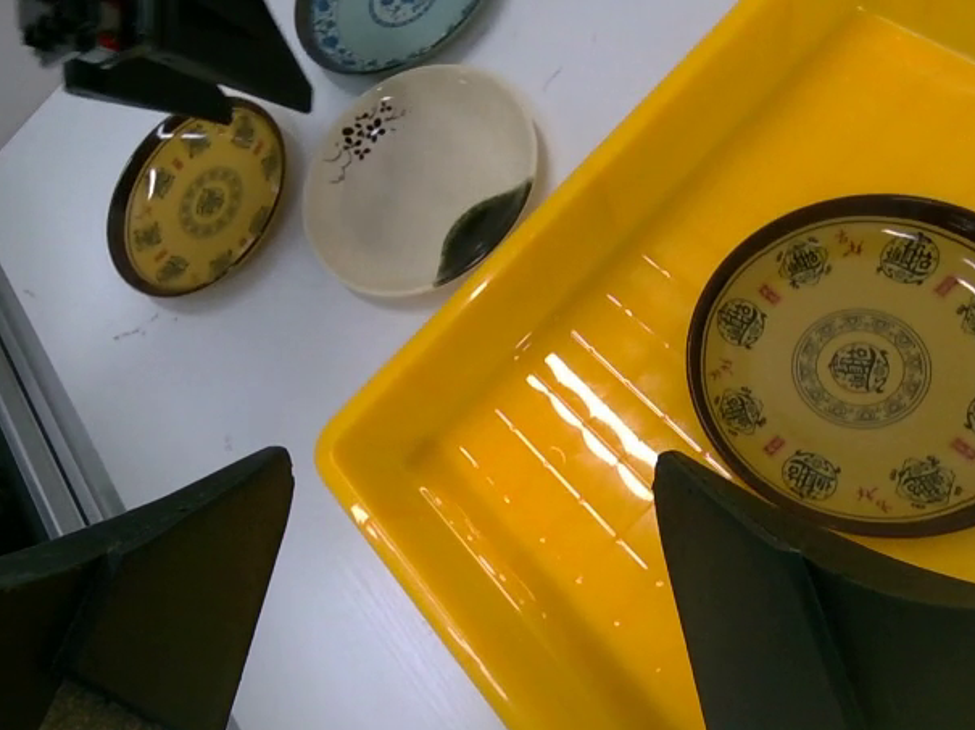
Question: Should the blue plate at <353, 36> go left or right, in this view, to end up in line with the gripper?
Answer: Right.

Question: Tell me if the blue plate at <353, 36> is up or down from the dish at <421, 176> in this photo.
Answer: Up.

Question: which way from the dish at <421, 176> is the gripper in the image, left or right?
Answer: Right.

